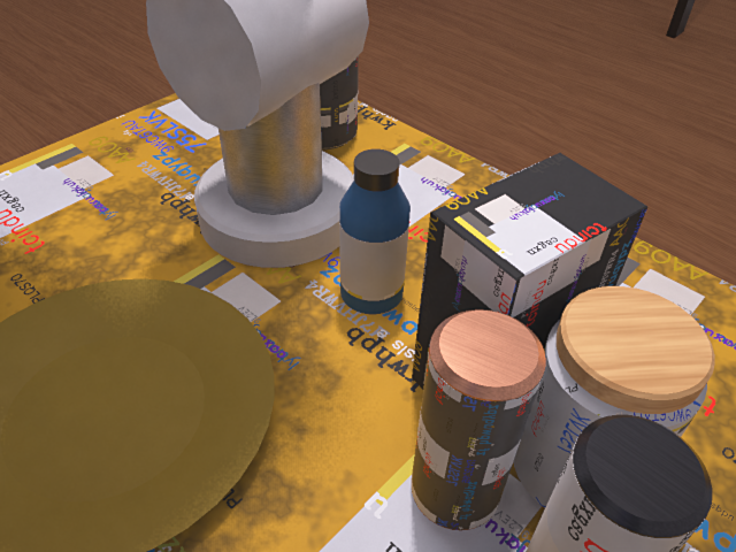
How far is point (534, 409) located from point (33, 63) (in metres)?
2.628

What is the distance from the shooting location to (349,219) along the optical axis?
1.432 feet

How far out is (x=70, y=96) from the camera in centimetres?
227.1

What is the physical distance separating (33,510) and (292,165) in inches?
11.08

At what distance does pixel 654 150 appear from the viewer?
2.106m

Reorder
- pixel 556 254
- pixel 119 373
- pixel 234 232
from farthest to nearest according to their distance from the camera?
pixel 234 232
pixel 119 373
pixel 556 254

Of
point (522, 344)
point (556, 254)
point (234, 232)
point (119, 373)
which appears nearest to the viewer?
point (522, 344)

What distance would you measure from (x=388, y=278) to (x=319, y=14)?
7.24 inches

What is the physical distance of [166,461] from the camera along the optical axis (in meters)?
0.394

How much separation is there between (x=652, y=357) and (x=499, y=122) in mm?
2008

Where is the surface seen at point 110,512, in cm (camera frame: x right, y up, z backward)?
(-14.5, -13.3, -36.5)

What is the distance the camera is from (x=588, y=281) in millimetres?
365

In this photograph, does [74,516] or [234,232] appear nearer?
[74,516]

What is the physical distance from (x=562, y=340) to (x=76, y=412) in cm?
30.5

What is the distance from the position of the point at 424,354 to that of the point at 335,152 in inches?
11.63

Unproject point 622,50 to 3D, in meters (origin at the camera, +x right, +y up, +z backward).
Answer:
(1.034, 0.918, -2.635)

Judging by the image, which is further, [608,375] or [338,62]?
[338,62]

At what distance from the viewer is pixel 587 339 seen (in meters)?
0.312

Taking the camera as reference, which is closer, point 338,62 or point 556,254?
point 556,254

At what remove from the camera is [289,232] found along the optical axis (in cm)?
50.2

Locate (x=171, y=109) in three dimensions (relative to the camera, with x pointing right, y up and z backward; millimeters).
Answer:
(-211, 179, -697)

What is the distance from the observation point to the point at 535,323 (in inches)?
13.97

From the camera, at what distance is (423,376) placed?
1.414 ft
